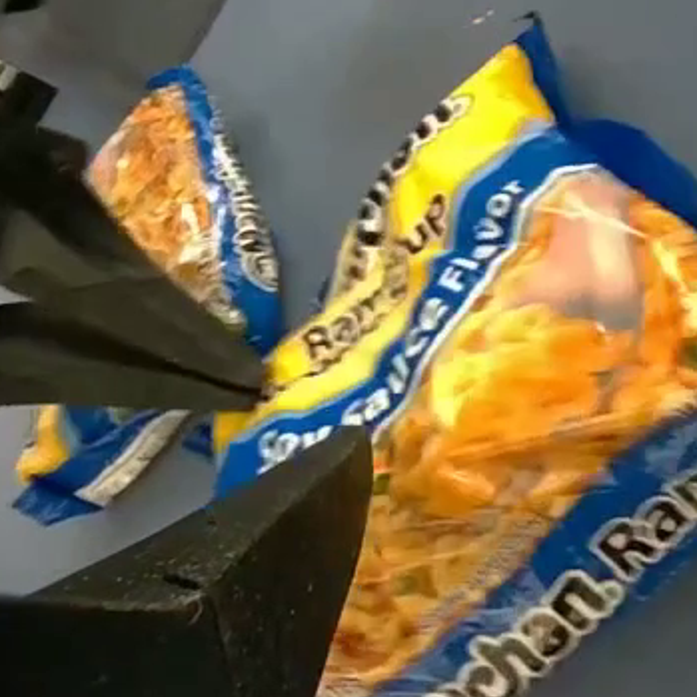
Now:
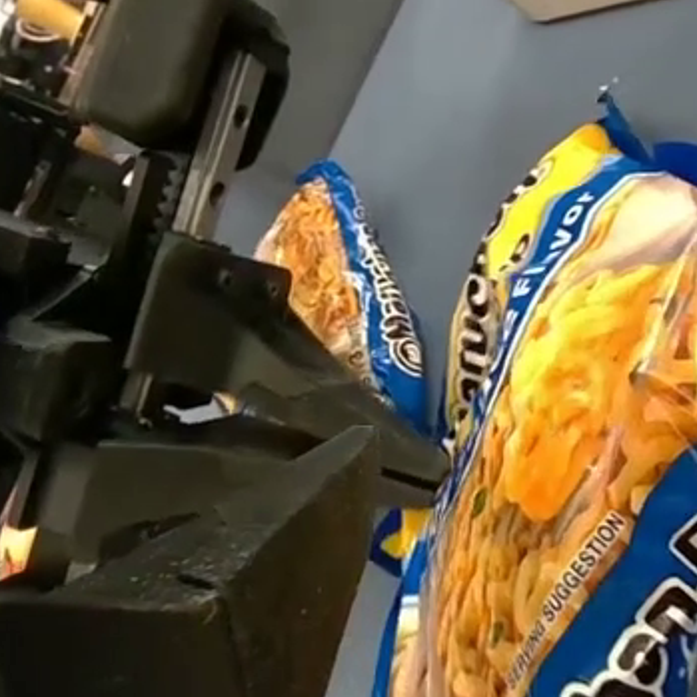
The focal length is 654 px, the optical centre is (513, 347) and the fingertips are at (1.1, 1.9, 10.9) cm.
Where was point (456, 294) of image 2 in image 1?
[345, 220]
